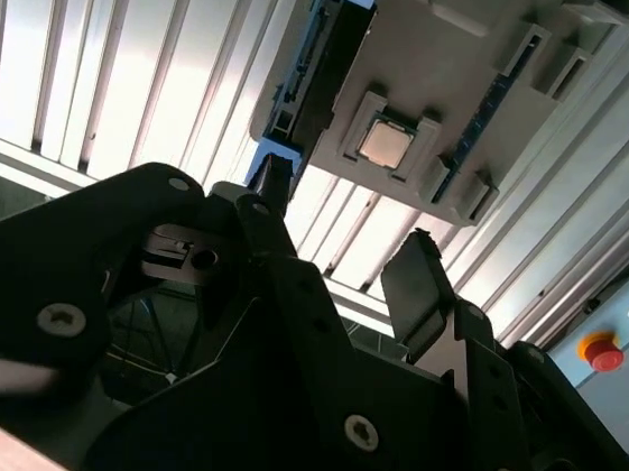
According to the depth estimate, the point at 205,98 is 14 in from the camera.
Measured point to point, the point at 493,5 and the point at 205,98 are 9 in apart.
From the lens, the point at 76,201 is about 3 in away.
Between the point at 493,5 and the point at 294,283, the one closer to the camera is the point at 294,283.
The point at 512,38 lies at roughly 12 in from the camera.
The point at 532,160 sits 14 in from the camera.
